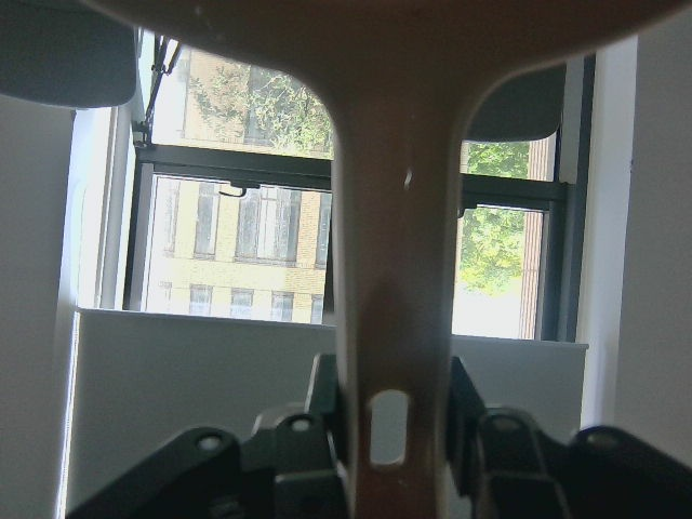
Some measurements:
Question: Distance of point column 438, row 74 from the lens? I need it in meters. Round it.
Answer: 0.11 meters from the camera.

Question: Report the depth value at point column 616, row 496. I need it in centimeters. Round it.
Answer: Somewhere near 9 centimeters.

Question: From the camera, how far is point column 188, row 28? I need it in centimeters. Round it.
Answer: About 11 centimeters.

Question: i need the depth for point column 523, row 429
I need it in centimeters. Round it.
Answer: I'd estimate 10 centimeters.

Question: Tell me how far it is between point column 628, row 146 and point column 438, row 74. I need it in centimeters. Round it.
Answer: It's about 176 centimeters.

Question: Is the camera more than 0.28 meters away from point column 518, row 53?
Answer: Nope

